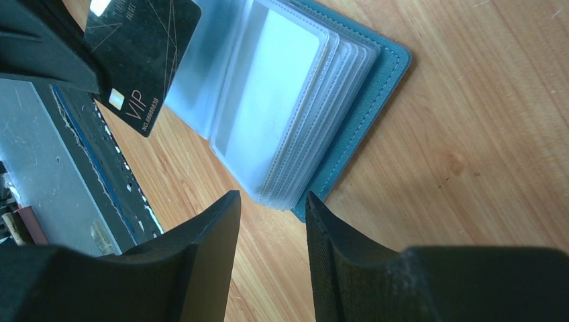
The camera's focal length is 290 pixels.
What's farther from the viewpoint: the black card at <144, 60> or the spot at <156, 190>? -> the spot at <156, 190>
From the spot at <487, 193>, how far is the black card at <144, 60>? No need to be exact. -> 173 mm
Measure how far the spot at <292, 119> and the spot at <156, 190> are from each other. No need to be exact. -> 193 mm
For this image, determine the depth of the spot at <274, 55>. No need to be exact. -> 135 mm
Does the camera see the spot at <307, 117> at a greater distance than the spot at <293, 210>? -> no
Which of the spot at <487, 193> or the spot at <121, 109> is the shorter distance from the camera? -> the spot at <487, 193>
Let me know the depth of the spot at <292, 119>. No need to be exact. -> 132 mm
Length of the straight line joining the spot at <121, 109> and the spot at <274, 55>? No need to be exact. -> 98 mm
